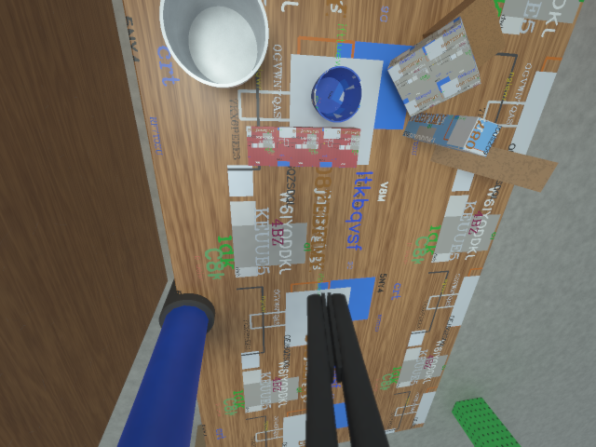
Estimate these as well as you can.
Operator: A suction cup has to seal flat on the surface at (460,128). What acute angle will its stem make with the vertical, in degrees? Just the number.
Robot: 90
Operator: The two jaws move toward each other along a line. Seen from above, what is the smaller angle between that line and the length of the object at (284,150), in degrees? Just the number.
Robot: 4
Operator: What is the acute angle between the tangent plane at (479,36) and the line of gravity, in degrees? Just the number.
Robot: 90
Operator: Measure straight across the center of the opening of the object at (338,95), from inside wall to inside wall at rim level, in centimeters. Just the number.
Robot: 5.8
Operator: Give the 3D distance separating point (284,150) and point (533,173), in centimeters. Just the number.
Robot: 35.1
